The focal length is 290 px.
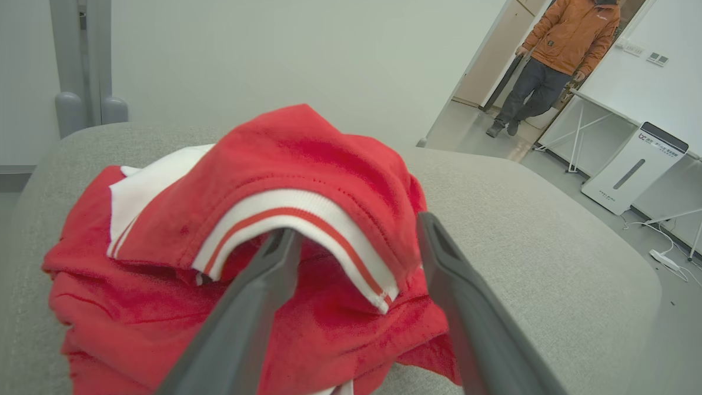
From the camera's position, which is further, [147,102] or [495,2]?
[495,2]

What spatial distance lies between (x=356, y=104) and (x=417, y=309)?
766 mm

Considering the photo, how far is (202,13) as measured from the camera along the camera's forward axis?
0.513 meters

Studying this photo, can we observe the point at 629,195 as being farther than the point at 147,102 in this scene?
Yes

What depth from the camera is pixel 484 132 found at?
114.61 inches

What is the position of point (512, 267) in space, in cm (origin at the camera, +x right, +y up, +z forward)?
(20.2, -8.7, 36.0)

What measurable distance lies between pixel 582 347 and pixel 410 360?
0.270 meters

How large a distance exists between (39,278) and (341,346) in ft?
0.721

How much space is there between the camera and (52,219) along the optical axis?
22.0cm

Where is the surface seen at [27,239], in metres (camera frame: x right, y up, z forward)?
(-0.250, -0.032, 0.209)

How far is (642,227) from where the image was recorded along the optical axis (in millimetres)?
2420

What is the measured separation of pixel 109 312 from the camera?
12.9 centimetres

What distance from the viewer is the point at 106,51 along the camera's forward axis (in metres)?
0.479

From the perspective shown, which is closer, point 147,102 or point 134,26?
point 134,26

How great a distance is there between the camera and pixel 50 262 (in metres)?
0.139

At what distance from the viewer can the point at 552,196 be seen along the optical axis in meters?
0.681

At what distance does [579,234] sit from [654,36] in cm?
317.6
